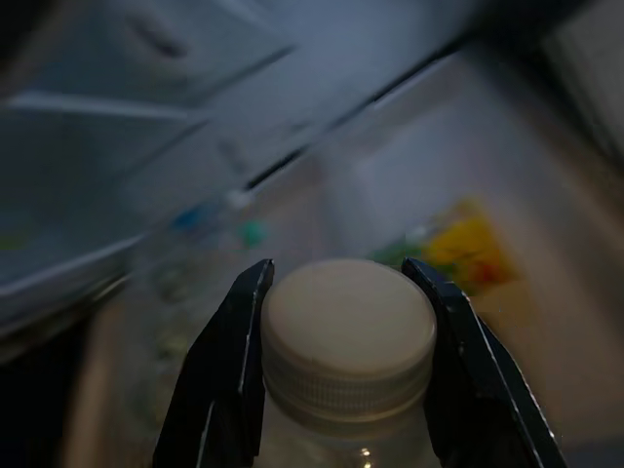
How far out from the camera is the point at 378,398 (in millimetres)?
67

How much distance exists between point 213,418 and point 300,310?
2.6cm

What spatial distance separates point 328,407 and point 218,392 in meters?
0.019

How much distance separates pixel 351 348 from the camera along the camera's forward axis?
0.070 meters

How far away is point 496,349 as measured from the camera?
6.9 cm

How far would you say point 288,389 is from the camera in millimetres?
73

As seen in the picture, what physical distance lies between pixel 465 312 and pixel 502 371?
0.013 meters

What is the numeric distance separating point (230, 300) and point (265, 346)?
0.040ft

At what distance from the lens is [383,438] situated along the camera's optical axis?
0.238 feet

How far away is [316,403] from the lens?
0.069 m

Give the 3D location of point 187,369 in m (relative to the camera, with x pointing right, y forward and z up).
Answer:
(-0.021, 0.067, -0.024)

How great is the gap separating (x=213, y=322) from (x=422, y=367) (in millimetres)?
39

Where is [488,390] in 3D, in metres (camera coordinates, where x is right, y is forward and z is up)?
(0.028, 0.062, -0.025)

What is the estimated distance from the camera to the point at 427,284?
0.084 metres

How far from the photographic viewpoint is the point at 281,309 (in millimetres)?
79

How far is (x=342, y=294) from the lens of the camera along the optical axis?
0.269 feet

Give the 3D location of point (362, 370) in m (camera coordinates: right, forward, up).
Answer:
(0.008, 0.066, -0.023)

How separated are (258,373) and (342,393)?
1.7 centimetres
